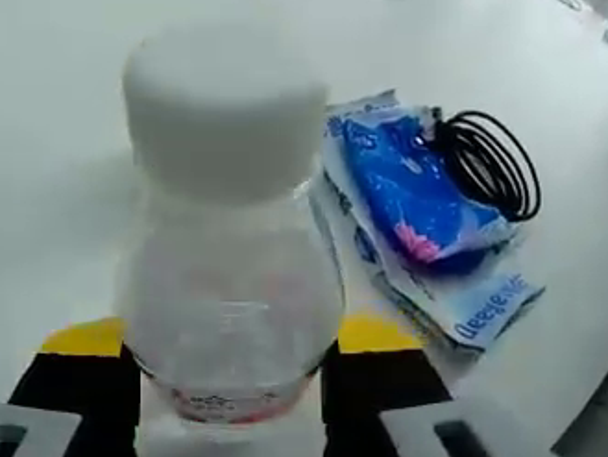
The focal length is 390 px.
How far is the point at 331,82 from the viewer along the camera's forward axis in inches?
13.86

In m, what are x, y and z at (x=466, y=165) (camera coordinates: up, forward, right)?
(0.044, 0.289, 0.130)

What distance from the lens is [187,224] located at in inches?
2.39

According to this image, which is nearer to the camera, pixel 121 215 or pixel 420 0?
pixel 121 215

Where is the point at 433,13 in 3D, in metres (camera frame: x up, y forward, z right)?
(0.321, 0.526, 0.219)

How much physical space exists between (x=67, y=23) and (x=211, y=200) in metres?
0.412

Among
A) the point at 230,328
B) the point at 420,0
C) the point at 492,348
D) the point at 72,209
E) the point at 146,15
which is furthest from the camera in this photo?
the point at 420,0

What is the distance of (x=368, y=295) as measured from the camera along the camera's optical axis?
23.9 cm

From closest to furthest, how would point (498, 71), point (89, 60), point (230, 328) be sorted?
point (230, 328), point (89, 60), point (498, 71)

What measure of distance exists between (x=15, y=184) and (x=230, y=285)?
0.233 meters

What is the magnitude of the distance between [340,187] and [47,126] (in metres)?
0.225

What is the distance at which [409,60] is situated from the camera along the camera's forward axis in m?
0.415

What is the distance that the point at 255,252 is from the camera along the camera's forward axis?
0.066 meters

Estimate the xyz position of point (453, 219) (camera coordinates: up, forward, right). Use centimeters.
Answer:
(0.3, 25.1, 10.1)

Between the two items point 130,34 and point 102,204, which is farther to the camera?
point 130,34

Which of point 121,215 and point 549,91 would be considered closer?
point 121,215

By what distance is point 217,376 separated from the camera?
0.252ft

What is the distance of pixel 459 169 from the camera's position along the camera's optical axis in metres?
0.275

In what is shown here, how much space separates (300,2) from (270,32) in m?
0.105

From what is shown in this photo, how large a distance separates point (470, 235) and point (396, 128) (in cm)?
10.3

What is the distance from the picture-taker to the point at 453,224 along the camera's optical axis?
0.812 feet

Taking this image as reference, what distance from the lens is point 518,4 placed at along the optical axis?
0.748 meters

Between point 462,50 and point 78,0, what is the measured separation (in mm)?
514
